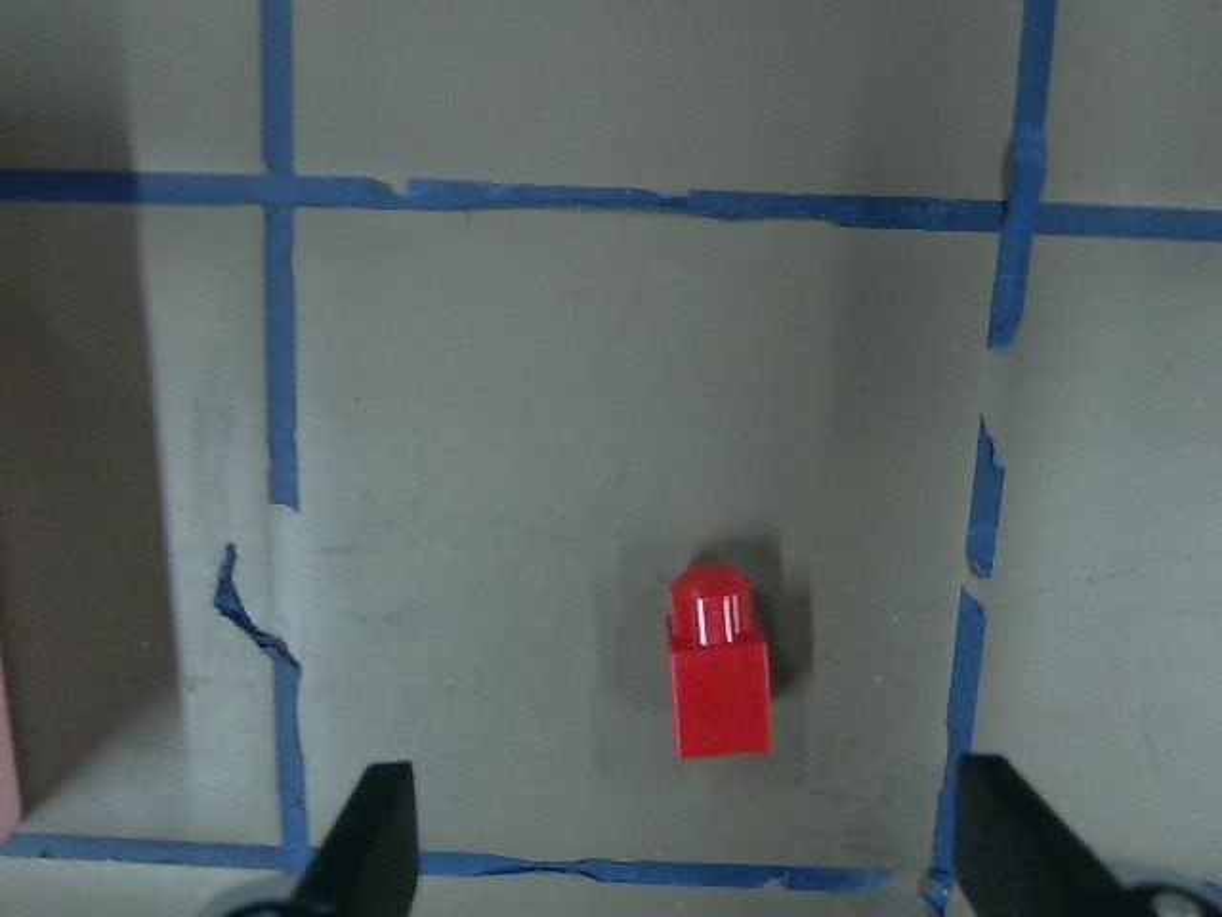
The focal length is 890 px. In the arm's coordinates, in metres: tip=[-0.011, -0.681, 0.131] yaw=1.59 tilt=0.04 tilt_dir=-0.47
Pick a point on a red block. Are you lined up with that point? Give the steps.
Red block: pixel (718, 650)
Where the gripper would land: (657, 565)
Error right in the picture ≈ 0.019 m
Error up in the picture ≈ -0.020 m
Picture right, in the arm's axes = (cos(yaw), sin(yaw)) = (cos(1.59), sin(1.59)) = (-0.019, 1.000)
Picture up, in the arm's axes = (-sin(yaw), cos(yaw)) = (-1.000, -0.019)
Move = error right × picture right + error up × picture up = 0.019 × (-0.019, 1.000) + (-0.020) × (-1.000, -0.019) = (0.020, 0.019) m
New position = tip + move = (-0.011, -0.681) + (0.020, 0.019) = (0.009, -0.662) m
Length of the move = √(0.020² + 0.019²) = 0.028 m
Lined up (within 0.02 m)? 0.028 ≥ 0.02, so no
